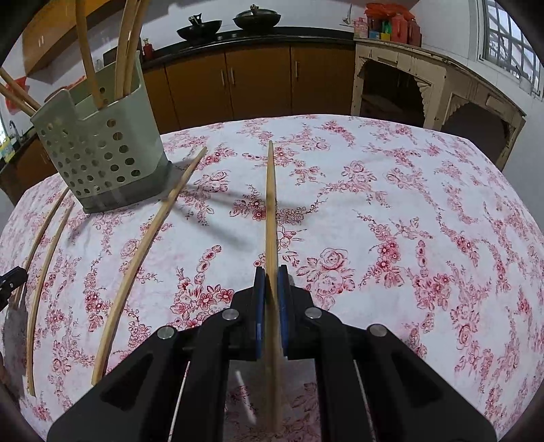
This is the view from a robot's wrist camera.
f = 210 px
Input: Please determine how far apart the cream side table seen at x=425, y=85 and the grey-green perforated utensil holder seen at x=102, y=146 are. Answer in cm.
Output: 85.4cm
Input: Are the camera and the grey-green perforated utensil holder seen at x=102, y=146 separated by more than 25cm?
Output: no
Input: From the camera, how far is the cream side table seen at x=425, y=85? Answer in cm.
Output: 45.9cm
